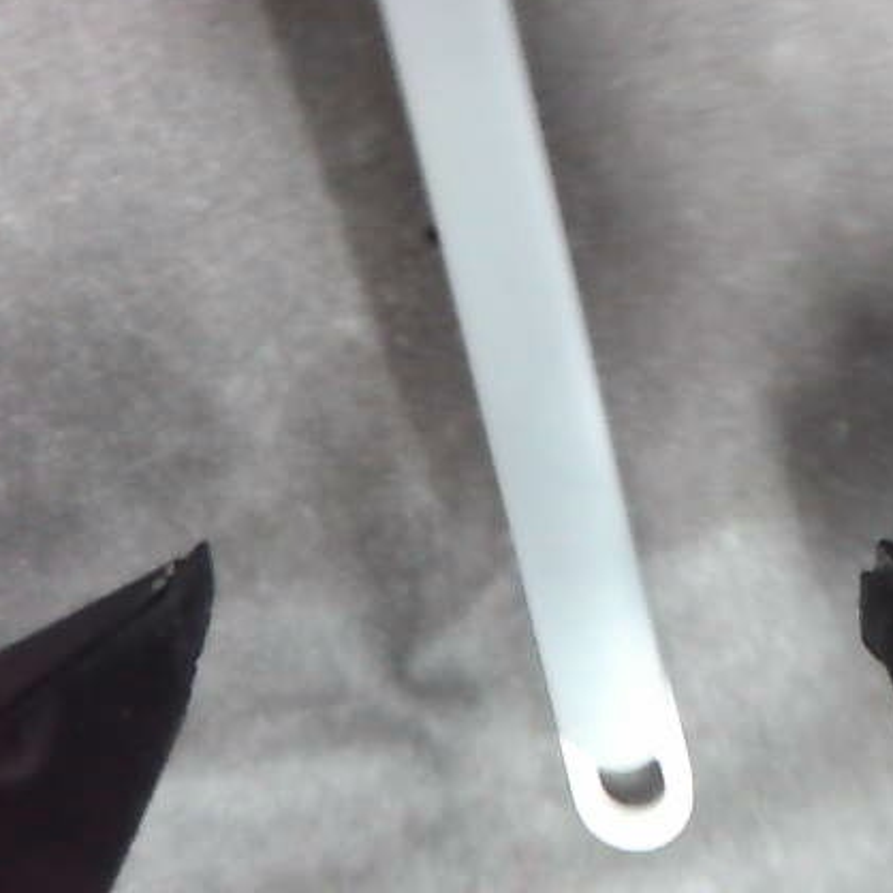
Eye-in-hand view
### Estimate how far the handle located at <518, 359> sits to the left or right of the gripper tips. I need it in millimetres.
left 4

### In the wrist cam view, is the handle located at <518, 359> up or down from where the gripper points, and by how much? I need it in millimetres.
up 23

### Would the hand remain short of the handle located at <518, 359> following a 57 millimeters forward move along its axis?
no

